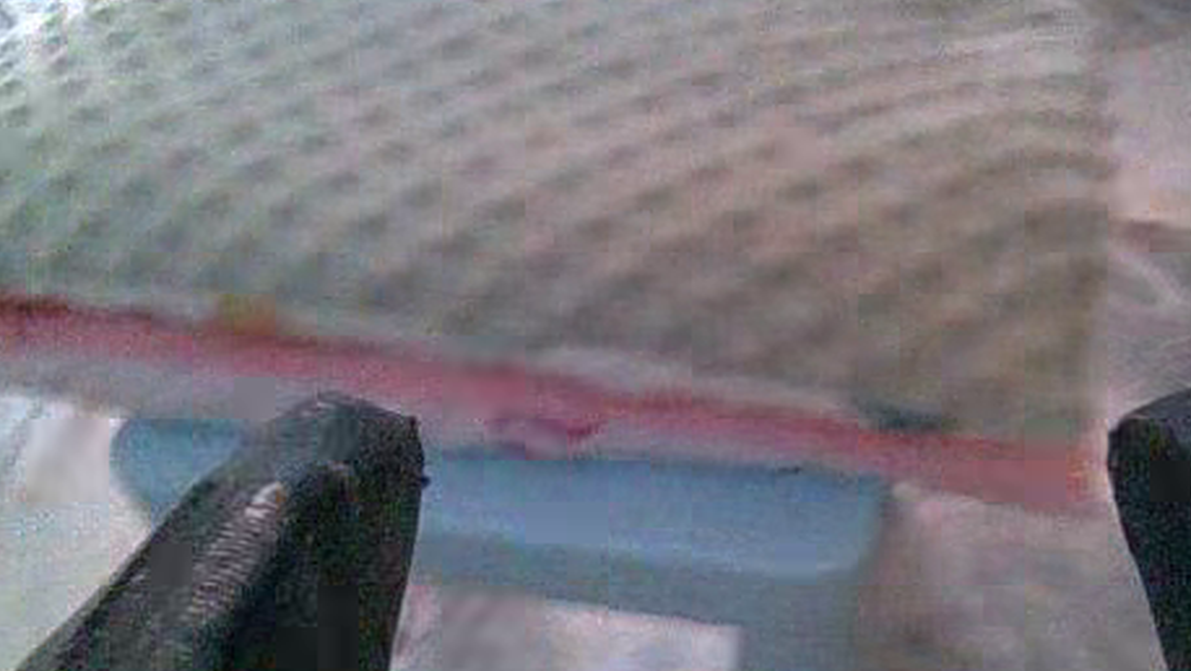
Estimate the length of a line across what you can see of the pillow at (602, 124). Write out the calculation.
Real size ≈ 35.9 cm
Edges: (6, 49), (1108, 189)
Size in the image = √((1108 − 6)² + (189 − 49)²) = 1111 px
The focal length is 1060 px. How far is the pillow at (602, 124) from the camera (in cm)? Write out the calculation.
Distance = focal length × real size ÷ size in the image = 1060 × 35.9 ÷ 1111 = 34.3 cm
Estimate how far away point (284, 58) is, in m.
0.337
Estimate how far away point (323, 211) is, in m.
0.310
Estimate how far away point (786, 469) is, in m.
0.347
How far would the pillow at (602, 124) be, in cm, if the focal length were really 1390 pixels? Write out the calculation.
Distance = focal length × real size ÷ size in the image = 1390 × 35.9 ÷ 1111 = 44.9 cm
